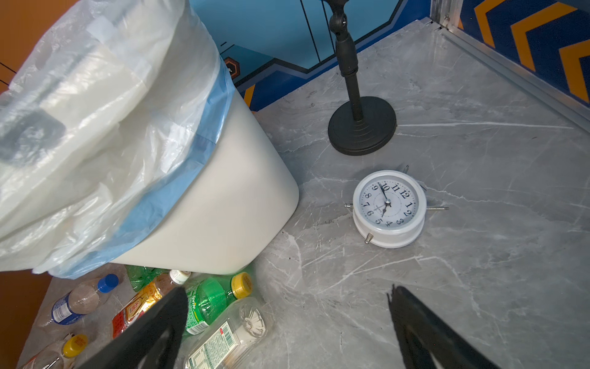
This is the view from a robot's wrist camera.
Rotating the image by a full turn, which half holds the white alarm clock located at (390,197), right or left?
right
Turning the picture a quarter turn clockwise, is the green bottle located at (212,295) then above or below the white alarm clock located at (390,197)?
above
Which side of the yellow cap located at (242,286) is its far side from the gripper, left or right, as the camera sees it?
left
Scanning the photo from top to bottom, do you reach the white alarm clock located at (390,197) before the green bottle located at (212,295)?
yes
